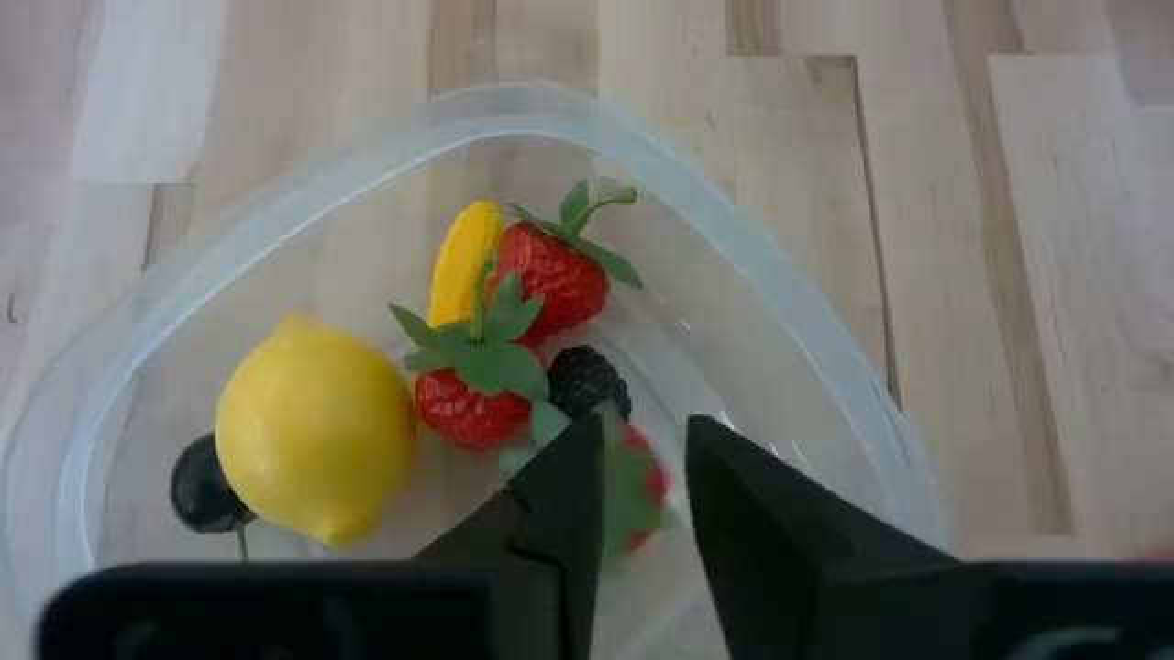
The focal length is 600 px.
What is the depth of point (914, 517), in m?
0.163
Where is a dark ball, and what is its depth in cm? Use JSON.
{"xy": [208, 484], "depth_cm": 14.6}
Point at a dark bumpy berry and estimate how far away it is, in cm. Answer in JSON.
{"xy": [587, 382], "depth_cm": 15.0}
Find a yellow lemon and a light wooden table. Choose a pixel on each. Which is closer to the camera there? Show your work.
Yellow lemon: pixel (316, 428), depth ≈ 12.6 cm
Light wooden table: pixel (1028, 239), depth ≈ 18.3 cm
Comparison: 12.6 < 18.3
Closer to the camera: yellow lemon
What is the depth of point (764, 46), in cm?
20.2
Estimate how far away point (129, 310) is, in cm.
18.3
